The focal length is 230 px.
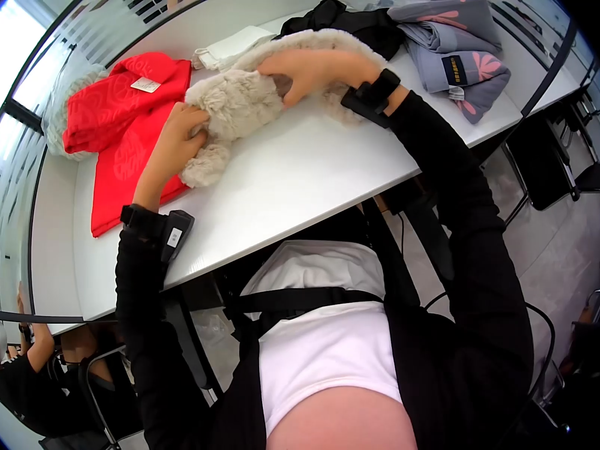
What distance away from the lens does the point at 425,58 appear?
25.7 cm

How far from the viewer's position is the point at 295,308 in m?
0.309

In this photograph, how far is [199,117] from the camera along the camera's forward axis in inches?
9.68

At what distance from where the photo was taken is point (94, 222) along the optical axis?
0.314 metres

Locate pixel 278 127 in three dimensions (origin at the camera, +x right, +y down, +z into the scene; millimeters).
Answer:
(-29, -137, 305)

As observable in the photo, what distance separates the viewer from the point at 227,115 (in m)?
0.250

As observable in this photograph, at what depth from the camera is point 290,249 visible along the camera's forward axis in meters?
0.367

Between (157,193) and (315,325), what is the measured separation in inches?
9.94

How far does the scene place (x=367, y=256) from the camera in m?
0.392

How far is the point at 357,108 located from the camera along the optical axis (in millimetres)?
257

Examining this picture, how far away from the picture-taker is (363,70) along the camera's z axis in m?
0.196

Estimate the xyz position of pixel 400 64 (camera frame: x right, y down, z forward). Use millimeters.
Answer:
(188, -285, 311)

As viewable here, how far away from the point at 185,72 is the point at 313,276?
0.435 metres

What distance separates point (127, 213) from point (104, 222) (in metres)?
0.177

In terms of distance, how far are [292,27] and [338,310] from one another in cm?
47.6

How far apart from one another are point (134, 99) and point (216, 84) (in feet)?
0.739

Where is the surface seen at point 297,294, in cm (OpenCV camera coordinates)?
(-0.2, 9.9, 32.2)
